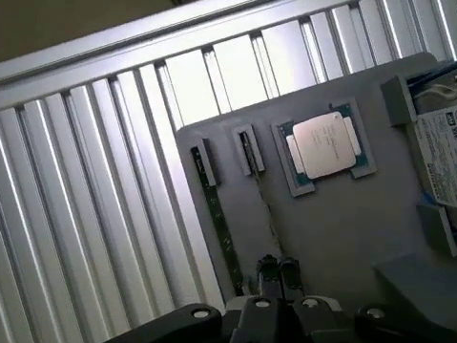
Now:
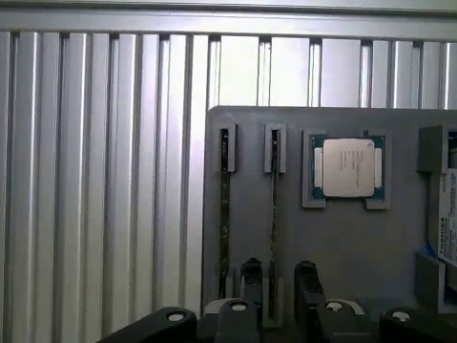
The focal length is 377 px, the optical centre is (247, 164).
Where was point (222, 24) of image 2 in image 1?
[162, 48]
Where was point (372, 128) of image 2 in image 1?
[335, 100]
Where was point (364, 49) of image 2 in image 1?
[305, 26]
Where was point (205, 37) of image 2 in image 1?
[150, 66]
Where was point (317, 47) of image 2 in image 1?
[259, 39]
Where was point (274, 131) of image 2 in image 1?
[241, 134]
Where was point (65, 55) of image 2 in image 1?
[26, 126]
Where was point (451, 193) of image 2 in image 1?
[427, 138]
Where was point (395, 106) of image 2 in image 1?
[351, 71]
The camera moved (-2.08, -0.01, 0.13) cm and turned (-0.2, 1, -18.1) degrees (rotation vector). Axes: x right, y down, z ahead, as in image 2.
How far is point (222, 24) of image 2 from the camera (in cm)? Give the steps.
Match in image 1: (162, 48)
Lens distortion: small
With the camera's turn undone = (162, 48) rotated by (0.2, -1, 18.1) degrees = (196, 24)
Shift in x = 196 − 222 = -26 px
Pixels from centre = 196 − 247 = -51 px
Depth = (focal length × move right − pixels from centre × move ahead) ÷ shift = (377 × (-2.08) − (-51) × 0.13) ÷ (-26) = (-784.16 − (-6.63)) ÷ (-26) = -777.53 ÷ (-26) = 29.9 cm
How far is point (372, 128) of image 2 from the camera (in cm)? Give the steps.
Match in image 1: (335, 100)
Lens distortion: small
With the camera's turn undone = (335, 100) rotated by (0.2, -1, 18.1) degrees = (344, 128)
Shift in x = 344 − 372 = -28 px
Pixels from centre = 344 − 247 = 97 px
Depth = (focal length × move right − pixels from centre × move ahead) ÷ shift = (377 × (-2.08) − 97 × 0.13) ÷ (-28) = (-784.16 − 12.61) ÷ (-28) = -796.77 ÷ (-28) = 28.5 cm
